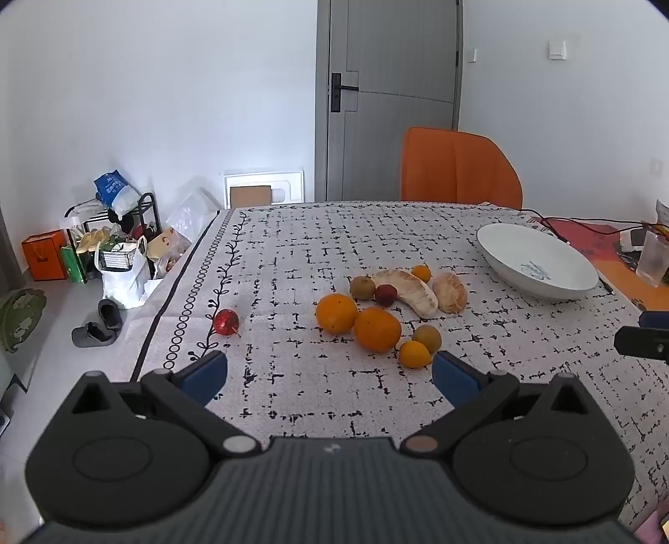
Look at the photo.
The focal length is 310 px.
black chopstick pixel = No black chopstick in view
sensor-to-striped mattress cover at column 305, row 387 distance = Can't see any striped mattress cover
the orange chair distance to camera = 91 centimetres
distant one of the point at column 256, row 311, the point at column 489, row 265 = The point at column 489, row 265
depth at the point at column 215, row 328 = 28 centimetres
